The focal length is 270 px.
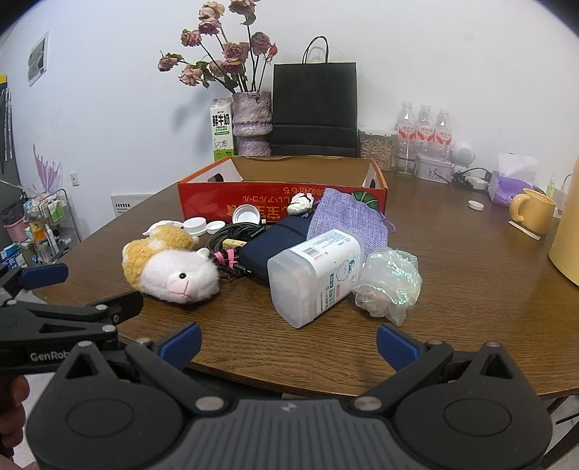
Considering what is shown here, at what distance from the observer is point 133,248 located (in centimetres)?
25.8

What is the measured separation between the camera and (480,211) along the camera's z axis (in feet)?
1.619

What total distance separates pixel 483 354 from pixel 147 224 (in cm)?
52.3

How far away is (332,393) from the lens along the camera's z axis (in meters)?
0.184

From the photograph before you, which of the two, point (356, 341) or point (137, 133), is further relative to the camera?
point (137, 133)

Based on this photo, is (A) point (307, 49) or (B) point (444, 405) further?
(A) point (307, 49)

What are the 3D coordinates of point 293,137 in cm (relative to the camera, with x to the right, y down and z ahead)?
(1.1, -37.7, 76.2)

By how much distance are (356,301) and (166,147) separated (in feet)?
3.629

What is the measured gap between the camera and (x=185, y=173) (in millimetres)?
1054

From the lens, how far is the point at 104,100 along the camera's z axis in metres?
0.931

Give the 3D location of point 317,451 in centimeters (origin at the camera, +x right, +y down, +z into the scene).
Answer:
(0.5, 3.6, 4.1)

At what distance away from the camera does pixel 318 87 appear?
663 millimetres

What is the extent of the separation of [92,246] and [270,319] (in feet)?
1.265

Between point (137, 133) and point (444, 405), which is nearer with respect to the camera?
point (444, 405)

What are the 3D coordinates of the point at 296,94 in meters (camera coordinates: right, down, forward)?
(0.018, -0.497, 0.692)

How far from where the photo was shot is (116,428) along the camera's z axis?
39 millimetres

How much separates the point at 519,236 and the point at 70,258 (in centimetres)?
85.7

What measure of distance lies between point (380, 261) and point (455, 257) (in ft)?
0.613

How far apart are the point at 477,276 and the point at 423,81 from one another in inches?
27.91

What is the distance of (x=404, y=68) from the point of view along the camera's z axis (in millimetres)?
635

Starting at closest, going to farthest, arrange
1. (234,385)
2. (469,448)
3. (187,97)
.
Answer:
(469,448) → (234,385) → (187,97)

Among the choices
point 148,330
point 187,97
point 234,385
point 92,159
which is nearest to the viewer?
point 234,385

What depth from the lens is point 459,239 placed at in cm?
38.0
